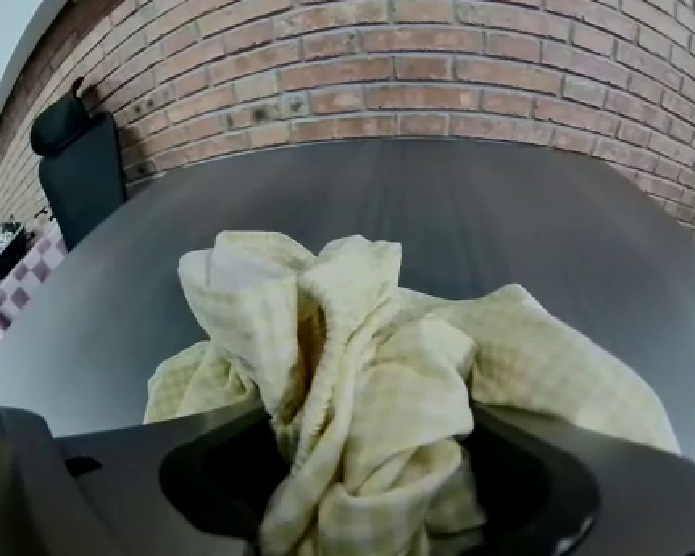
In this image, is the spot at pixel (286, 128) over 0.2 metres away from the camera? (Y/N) Y
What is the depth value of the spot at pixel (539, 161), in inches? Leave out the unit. 13.4
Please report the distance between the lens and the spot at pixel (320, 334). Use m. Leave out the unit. 0.077
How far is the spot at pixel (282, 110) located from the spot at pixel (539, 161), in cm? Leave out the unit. 53.4
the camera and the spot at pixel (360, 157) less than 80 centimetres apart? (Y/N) Y
